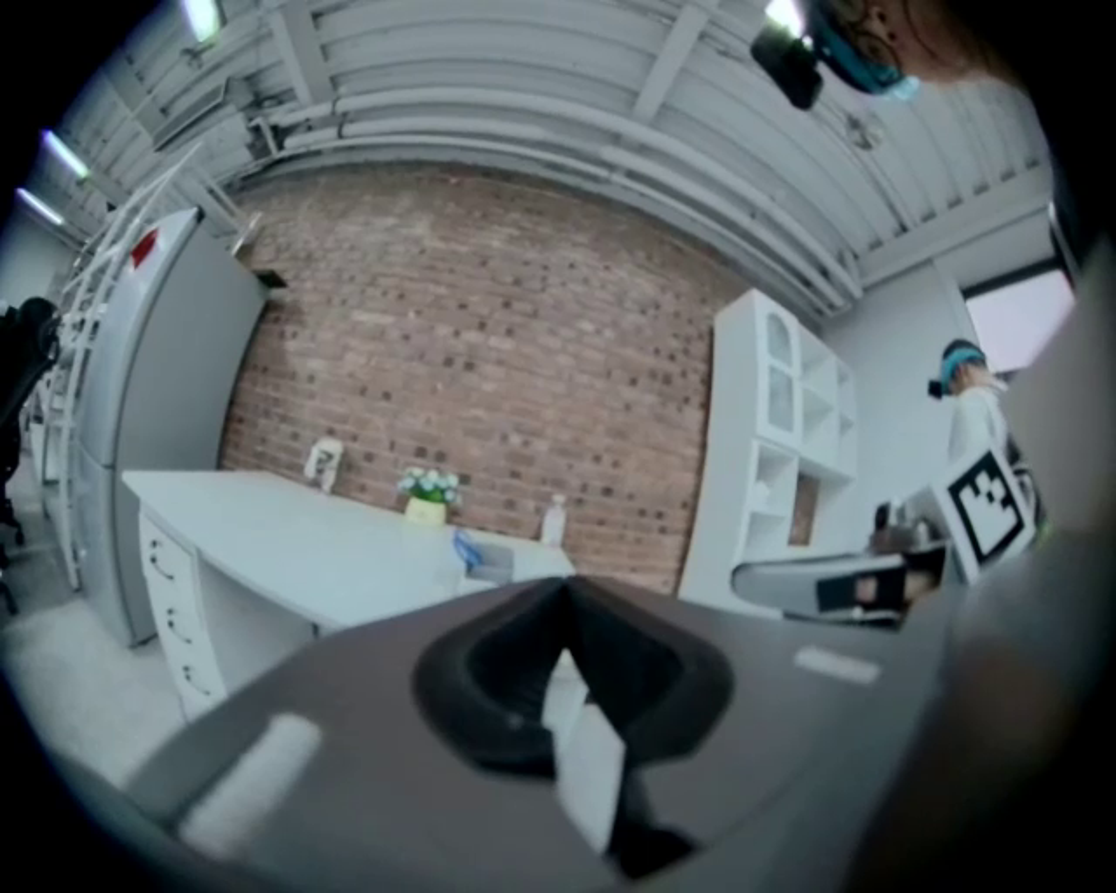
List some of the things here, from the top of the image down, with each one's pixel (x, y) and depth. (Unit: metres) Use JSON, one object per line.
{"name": "white shelf cabinet", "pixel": [782, 407], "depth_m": 0.882}
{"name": "potted flower plant", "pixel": [431, 492], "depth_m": 0.749}
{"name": "white plastic bottle", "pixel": [555, 518], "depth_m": 0.849}
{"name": "blue object", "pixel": [462, 543], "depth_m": 0.435}

